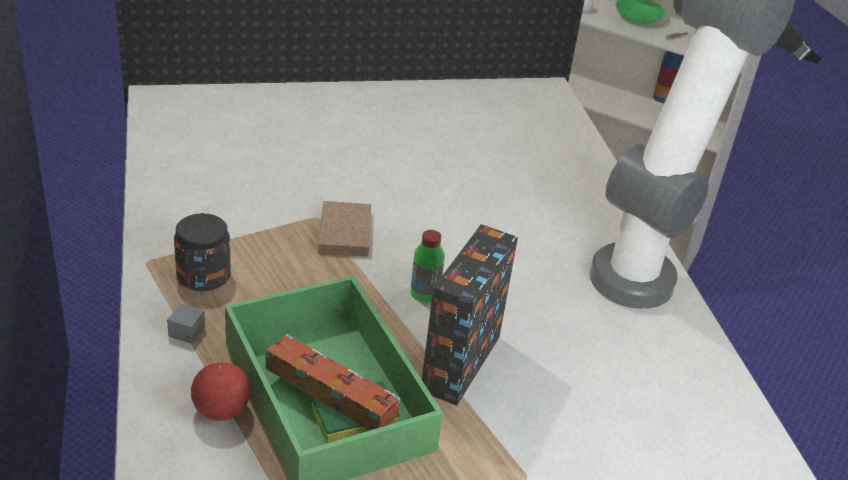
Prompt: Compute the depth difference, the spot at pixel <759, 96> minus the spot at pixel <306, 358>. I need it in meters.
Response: 2.48

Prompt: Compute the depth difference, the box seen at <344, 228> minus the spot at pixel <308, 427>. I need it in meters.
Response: 0.33

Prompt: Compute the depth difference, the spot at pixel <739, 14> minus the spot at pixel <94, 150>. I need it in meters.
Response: -1.78

